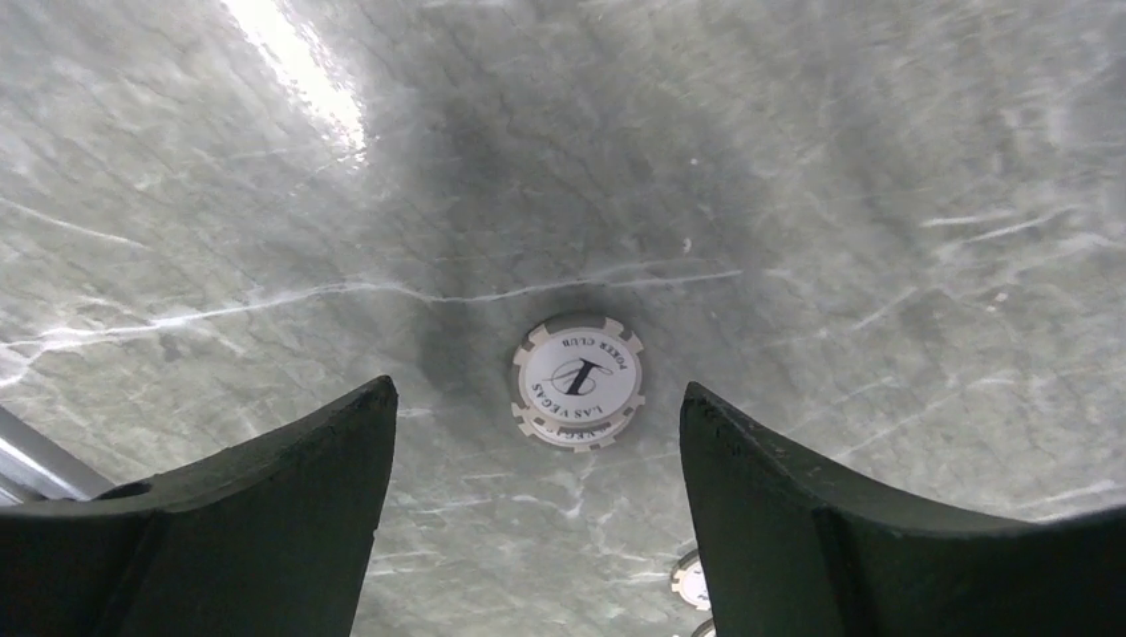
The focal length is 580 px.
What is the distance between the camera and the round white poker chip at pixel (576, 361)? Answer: Relative to the camera, the round white poker chip at pixel (576, 361) sits at a depth of 161 mm.
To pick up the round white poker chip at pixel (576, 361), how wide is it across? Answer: Edge to edge, the round white poker chip at pixel (576, 361) spans 37 mm.
